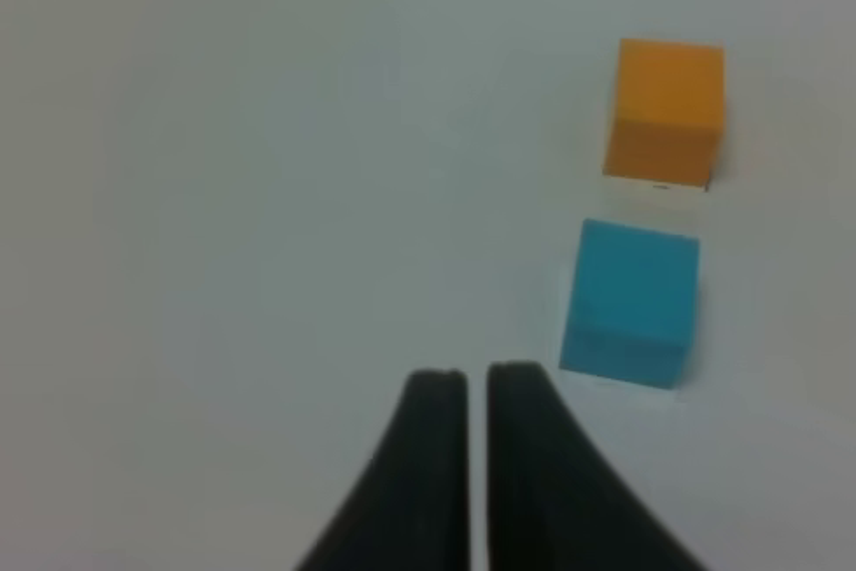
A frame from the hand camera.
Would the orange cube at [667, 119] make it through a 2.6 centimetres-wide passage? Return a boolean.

False

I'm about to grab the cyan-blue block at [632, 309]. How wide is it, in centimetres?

About 4 centimetres.

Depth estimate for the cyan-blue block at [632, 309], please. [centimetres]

About 35 centimetres.

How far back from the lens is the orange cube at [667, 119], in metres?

About 0.39 metres.

